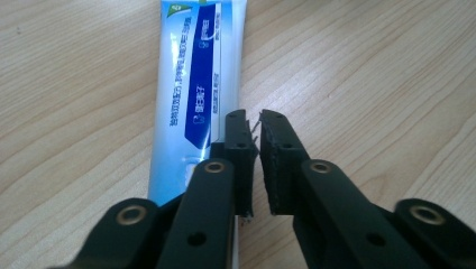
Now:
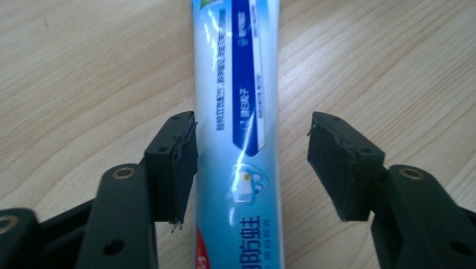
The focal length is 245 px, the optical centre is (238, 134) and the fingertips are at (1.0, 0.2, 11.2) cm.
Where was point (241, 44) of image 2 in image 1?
[202, 46]
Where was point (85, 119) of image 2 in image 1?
[49, 121]
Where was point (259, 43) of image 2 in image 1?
[220, 45]
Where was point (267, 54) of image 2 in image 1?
[228, 55]
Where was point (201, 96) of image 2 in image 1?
[159, 95]
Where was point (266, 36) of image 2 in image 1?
[228, 39]
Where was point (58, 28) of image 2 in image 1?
[30, 36]
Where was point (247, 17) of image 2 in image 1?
[211, 23]
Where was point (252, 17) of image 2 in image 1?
[215, 23]
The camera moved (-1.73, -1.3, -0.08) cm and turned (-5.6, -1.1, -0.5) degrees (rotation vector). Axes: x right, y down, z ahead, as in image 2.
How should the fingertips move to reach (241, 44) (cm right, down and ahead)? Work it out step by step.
In image 1: (202, 46)
Lens distortion: small
Without the rotation = (202, 46) rotated by (5.6, 1.1, 0.5) degrees = (206, 18)
Disparity in x = 206 - 241 = -35 px
Pixels from centre = 206 - 238 = -32 px
Depth = (focal length * move right - pixels from centre * move ahead) / disparity = (245 * (-1.73) - (-32) * (-0.08)) / (-35) = (-423.85 - 2.56) / (-35) = -426.41 / (-35) = 12.2 cm
Right of the camera = (x - centre x) * depth / focal length = (241 - 238) * 12.2 / 245 = 0.1 cm
Down from the camera = (y - centre y) * depth / focal length = (44 - 134) * 12.2 / 245 = -4.5 cm
From the fingertips = (right, down, depth) - fingertips = (0.1, -4.5, 12.2) - (1.0, 0.2, 11.2) = (-0.9, -4.7, 1.0) cm
If I closed now, would that point be between the fingertips? no
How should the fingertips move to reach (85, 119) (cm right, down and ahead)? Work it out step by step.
In image 1: (49, 121)
Lens distortion: small
Without the rotation = (49, 121) rotated by (5.6, 1.1, 0.5) degrees = (55, 96)
Disparity in x = 55 - 85 = -30 px
Pixels from centre = 55 - 238 = -183 px
Depth = (focal length * move right - pixels from centre * move ahead) / disparity = (245 * (-1.73) - (-183) * (-0.08)) / (-30) = (-423.85 - 14.64) / (-30) = -438.49 / (-30) = 14.6 cm
Right of the camera = (x - centre x) * depth / focal length = (85 - 238) * 14.6 / 245 = -9.1 cm
Down from the camera = (y - centre y) * depth / focal length = (119 - 134) * 14.6 / 245 = -0.9 cm
From the fingertips = (right, down, depth) - fingertips = (-9.1, -0.9, 14.6) - (1.0, 0.2, 11.2) = (-10.1, -1.1, 3.4) cm
If I closed now, would that point be between the fingertips? no
